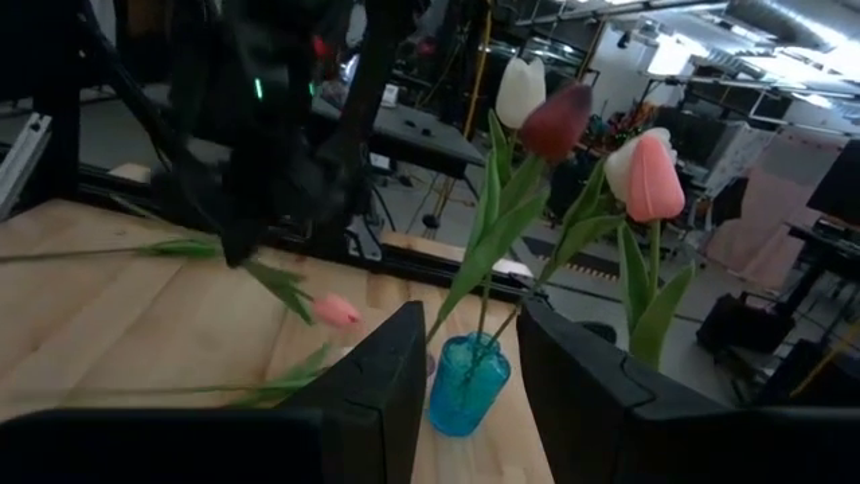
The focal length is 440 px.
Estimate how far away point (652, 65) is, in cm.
469.4
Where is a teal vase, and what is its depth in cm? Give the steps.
Pixel: (468, 385)
Endpoints: (434, 427), (491, 337)
Span in pixels = sqrt((491 - 434)^2 + (427 - 337)^2) = 107 px
Actual span: about 10.6 cm
Distance from the camera = focal length * actual span / span in pixels = 440 * 10.6 / 107 = 43.6 cm
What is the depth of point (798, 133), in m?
4.111
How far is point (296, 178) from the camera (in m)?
0.377
